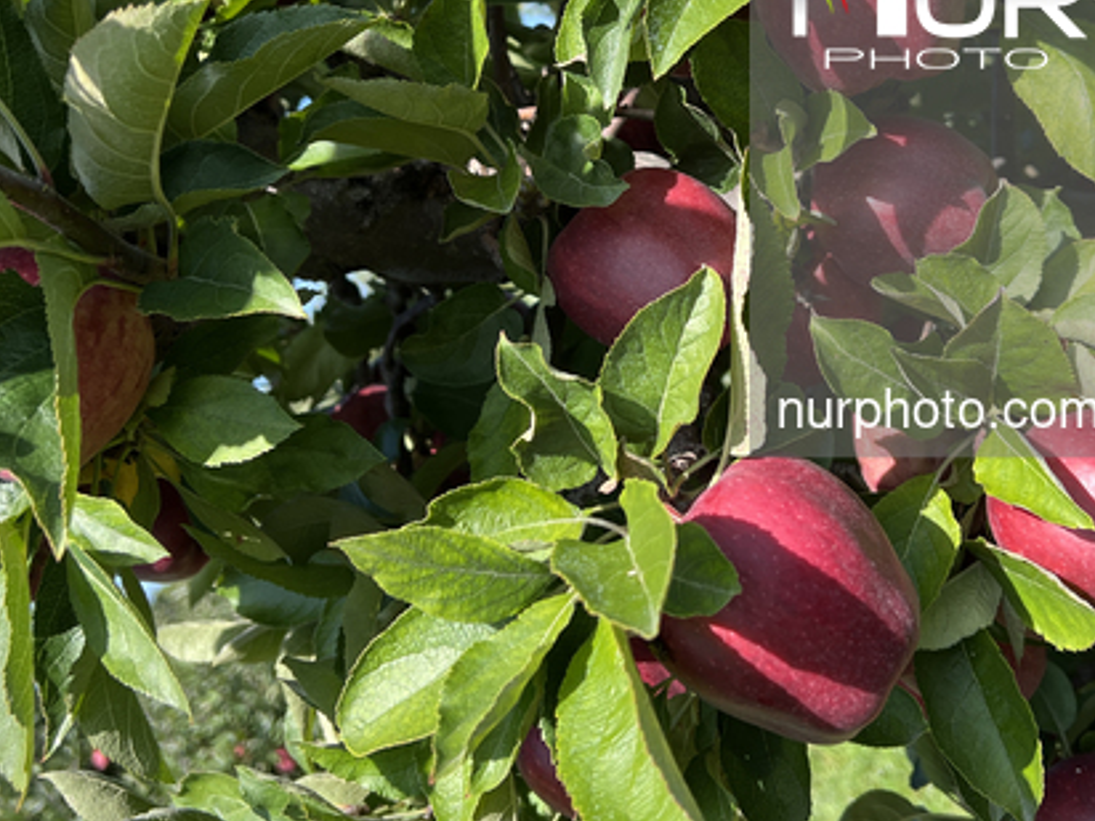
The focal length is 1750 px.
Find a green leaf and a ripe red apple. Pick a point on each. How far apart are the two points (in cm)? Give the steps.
Green leaf: at (1, 665), depth ~ 50.9 cm
Ripe red apple: at (798, 604), depth ~ 46.7 cm
Gap across the image ~ 23.0 cm
Depth gap = 50.9 - 46.7 = 4.2 cm
Distance = sqrt(gap across the image**2 + depth gap**2) = sqrt(23.0**2 + 4.2**2) = 23.4 cm
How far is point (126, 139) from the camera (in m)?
0.476
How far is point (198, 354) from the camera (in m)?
0.545
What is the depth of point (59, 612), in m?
0.533
